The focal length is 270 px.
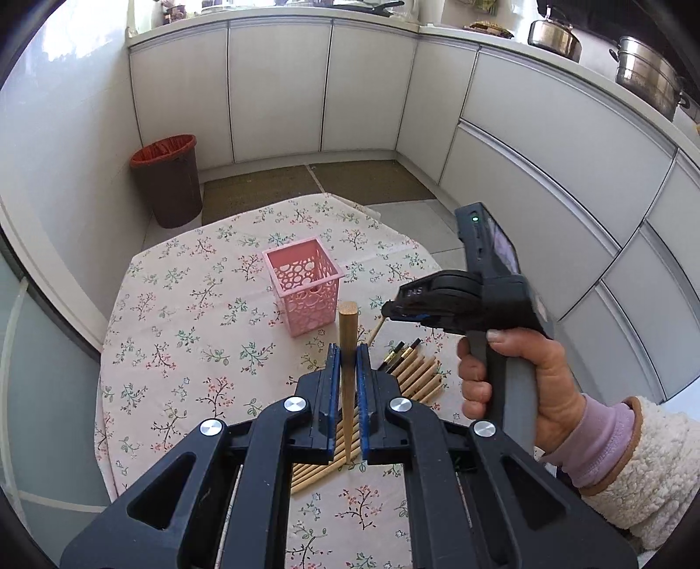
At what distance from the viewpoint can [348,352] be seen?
11.3 cm

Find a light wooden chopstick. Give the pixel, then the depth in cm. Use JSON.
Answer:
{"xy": [349, 324], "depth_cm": 10.7}

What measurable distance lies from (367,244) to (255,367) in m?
0.298

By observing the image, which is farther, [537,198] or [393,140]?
[393,140]

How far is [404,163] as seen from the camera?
4.262 feet

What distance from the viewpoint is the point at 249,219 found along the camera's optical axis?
1.595 ft

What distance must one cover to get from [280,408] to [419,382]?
29.2 centimetres

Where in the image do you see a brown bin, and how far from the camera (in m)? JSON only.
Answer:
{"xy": [169, 180], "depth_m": 0.706}

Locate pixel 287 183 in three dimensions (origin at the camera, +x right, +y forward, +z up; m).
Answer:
(-0.269, 1.082, 0.441)

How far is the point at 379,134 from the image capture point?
1.176 meters

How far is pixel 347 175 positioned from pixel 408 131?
37.5 cm

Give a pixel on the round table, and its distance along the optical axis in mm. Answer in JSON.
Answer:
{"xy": [175, 307], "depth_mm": 362}

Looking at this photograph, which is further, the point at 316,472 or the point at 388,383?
the point at 316,472

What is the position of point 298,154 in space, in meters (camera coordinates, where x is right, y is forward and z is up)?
(-0.239, 1.139, 0.612)

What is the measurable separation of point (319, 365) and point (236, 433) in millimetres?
277

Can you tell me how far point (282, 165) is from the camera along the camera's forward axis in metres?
1.154

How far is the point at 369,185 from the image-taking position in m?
1.146

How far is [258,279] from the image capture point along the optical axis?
1.366ft

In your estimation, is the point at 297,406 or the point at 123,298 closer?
the point at 297,406

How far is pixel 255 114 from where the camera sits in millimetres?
890

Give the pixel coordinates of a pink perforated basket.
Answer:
(304, 285)
